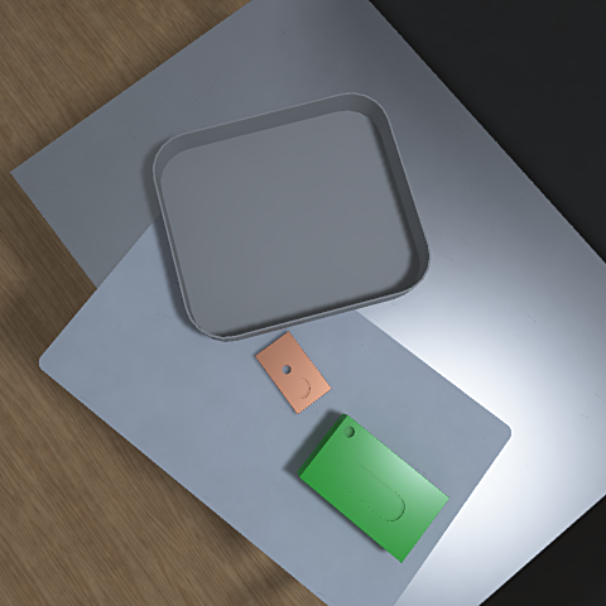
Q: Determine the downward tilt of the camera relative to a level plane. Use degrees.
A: 81 degrees
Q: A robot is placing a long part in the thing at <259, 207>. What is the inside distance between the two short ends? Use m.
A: 0.371 m
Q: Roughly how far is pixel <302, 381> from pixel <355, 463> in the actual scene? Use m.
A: 0.143 m
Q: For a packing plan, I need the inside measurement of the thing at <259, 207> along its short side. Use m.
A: 0.323 m
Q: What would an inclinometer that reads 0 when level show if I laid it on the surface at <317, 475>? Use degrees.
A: 0 degrees
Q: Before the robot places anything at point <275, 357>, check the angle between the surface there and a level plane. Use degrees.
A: 0 degrees
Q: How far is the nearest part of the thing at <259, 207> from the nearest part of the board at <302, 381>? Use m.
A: 0.007 m
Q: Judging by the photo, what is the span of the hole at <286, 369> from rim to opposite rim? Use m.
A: 0.014 m
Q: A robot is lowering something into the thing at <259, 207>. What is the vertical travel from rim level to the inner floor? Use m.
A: 0.052 m
